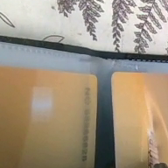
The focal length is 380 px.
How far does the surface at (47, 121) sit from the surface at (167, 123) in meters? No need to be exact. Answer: Approximately 0.06 m
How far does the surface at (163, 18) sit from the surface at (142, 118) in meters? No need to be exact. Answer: Approximately 0.06 m
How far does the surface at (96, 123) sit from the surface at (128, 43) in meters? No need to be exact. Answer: Approximately 0.05 m
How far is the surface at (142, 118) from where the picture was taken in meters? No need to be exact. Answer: Approximately 0.14 m
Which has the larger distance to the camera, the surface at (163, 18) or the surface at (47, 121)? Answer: The surface at (163, 18)
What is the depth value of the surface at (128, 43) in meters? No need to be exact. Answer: Approximately 0.16 m
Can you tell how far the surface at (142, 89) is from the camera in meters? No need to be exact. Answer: Approximately 0.14 m
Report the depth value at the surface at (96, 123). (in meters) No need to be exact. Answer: Approximately 0.13 m
